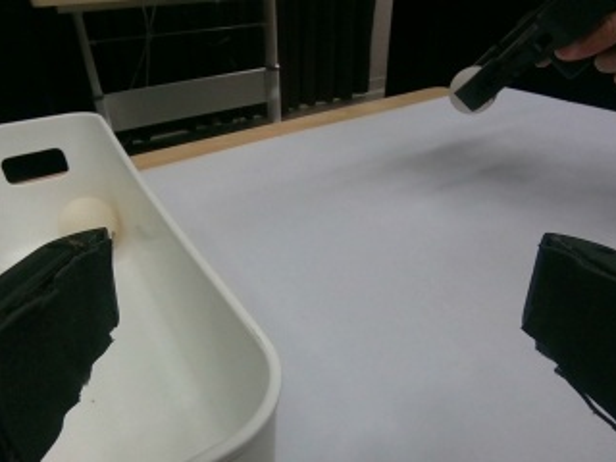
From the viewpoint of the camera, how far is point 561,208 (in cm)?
36.3

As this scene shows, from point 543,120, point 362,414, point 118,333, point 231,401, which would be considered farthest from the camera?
point 543,120

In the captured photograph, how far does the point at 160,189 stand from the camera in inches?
15.44

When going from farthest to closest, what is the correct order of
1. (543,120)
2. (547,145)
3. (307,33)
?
(307,33) → (543,120) → (547,145)

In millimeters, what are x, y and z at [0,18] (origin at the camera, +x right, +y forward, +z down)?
(-1035, 1333, -718)

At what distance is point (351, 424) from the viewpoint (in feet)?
0.64

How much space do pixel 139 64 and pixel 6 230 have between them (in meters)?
1.85

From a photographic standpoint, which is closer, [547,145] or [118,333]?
[118,333]

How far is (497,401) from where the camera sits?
206mm

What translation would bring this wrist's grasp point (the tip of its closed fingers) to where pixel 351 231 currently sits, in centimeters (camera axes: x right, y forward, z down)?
(3.1, 21.8, -0.7)

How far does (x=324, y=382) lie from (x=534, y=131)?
1.465ft

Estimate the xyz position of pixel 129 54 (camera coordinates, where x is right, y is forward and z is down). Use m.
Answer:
(-0.807, 1.836, -0.798)

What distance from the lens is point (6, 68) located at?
4.623 ft

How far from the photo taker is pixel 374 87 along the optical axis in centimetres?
285.5

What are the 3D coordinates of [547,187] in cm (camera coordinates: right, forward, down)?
(21.9, 39.6, -4.0)

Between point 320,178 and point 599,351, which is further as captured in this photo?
point 320,178

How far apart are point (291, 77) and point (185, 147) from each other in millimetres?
2091

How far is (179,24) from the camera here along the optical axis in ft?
6.27

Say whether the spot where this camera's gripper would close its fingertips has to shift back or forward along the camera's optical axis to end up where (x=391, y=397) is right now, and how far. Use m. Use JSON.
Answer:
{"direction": "forward", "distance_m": 0.093}

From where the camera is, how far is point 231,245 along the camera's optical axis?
1.033 ft

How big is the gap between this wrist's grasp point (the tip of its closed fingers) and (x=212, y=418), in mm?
119

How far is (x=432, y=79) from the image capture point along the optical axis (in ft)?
4.64

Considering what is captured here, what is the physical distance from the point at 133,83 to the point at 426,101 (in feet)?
5.41

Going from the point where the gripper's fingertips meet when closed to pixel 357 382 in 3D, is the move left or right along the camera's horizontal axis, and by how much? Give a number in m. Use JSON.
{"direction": "right", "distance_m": 0.022}

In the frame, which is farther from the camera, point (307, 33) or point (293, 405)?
point (307, 33)

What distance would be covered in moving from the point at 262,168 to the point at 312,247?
148 mm

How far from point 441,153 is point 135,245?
1.106ft
